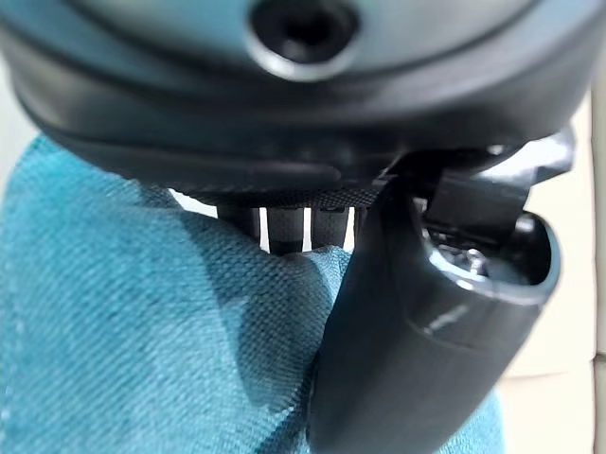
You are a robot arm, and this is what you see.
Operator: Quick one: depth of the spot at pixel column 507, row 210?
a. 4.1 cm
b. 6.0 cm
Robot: b.
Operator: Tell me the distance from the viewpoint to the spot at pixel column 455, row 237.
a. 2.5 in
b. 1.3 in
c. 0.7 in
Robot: a.
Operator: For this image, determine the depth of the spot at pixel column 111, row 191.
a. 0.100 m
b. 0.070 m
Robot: b.
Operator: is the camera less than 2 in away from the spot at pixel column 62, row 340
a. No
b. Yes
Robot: a.
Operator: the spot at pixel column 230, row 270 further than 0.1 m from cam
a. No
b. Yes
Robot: a.
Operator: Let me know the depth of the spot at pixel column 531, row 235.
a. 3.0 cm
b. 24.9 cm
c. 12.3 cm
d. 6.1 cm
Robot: d.
